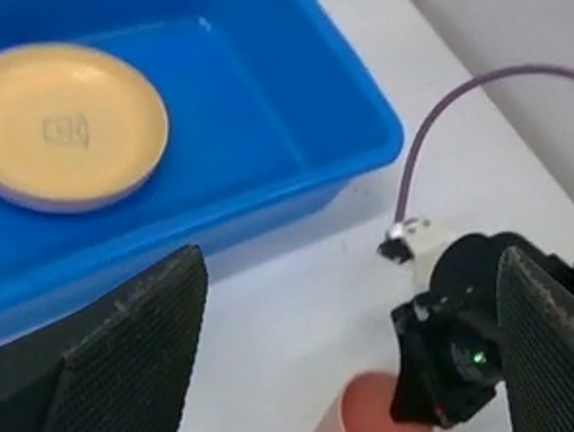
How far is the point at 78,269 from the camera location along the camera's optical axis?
0.601 metres

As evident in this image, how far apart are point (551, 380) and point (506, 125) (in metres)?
1.012

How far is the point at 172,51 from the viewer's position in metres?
0.935

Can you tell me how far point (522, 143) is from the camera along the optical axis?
1046 mm

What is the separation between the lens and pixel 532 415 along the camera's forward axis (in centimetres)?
10.6

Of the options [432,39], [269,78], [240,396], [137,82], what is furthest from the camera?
[432,39]

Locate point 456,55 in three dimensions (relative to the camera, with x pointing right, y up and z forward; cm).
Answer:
(25.4, 24.1, 111.8)

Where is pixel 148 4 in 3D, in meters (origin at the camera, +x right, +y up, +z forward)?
(-0.163, 0.252, 0.920)

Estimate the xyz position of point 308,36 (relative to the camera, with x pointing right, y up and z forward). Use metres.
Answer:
(0.024, 0.200, 0.842)

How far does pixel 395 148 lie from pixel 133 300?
66.8 centimetres

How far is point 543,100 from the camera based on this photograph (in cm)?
101.8

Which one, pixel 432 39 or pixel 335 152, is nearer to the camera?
pixel 335 152

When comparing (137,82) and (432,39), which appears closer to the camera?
(137,82)

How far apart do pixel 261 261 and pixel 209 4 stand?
343 mm

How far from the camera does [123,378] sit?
104 millimetres

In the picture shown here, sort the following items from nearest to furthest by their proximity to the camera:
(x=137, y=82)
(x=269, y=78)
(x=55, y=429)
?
(x=55, y=429) < (x=137, y=82) < (x=269, y=78)

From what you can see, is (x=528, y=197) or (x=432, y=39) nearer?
(x=528, y=197)

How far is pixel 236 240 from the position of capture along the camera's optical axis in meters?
0.794

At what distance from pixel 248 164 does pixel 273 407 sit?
0.278m

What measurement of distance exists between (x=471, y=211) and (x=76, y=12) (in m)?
0.521

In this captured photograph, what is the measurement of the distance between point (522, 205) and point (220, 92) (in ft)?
1.354

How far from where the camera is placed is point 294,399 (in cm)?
75.0

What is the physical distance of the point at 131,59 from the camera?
90.9cm
